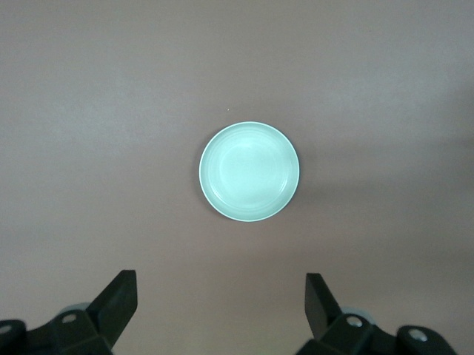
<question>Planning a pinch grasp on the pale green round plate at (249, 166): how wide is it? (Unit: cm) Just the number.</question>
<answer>18.0</answer>
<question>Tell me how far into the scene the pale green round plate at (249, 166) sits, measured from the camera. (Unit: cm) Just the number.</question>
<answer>53.5</answer>
